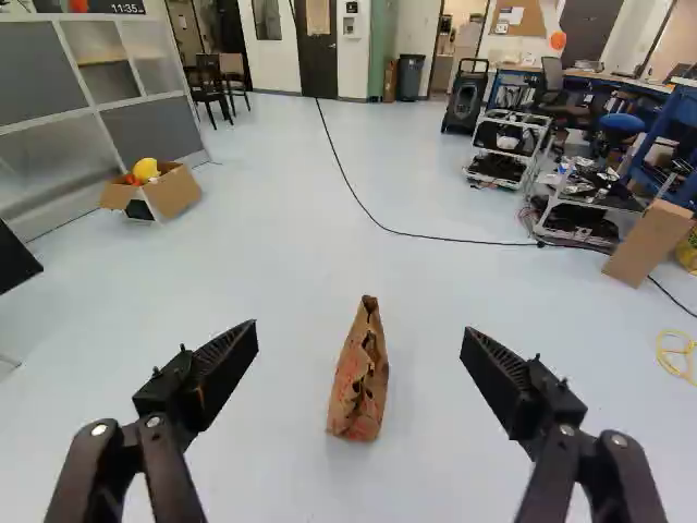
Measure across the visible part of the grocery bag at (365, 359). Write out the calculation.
Actual size ≈ 46.9 cm
Opposite edges: (349, 440), (377, 300)
Apparent size = √((377 − 349)² + (440 − 300)²) = 143 px
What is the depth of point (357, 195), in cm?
231.2
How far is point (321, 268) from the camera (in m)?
1.554
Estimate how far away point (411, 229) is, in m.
1.907
